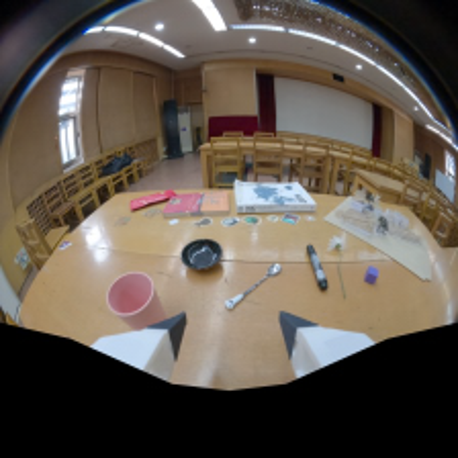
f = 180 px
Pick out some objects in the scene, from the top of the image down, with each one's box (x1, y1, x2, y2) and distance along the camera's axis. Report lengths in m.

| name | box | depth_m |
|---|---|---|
| wooden chair | [254, 137, 284, 182] | 2.061 |
| wooden chair | [211, 141, 245, 188] | 2.214 |
| wooden chair | [288, 143, 329, 194] | 2.375 |
| white box | [235, 180, 317, 213] | 0.623 |
| red book | [131, 190, 176, 211] | 0.715 |
| orange book | [200, 190, 231, 217] | 0.623 |
| red book | [162, 192, 202, 217] | 0.619 |
| white flower | [327, 233, 346, 251] | 0.413 |
| black bowl | [182, 239, 223, 270] | 0.415 |
| black marker | [307, 245, 327, 290] | 0.348 |
| silver spoon | [225, 264, 282, 309] | 0.369 |
| purple cube | [364, 266, 378, 284] | 0.307 |
| pink cup | [106, 272, 166, 329] | 0.252 |

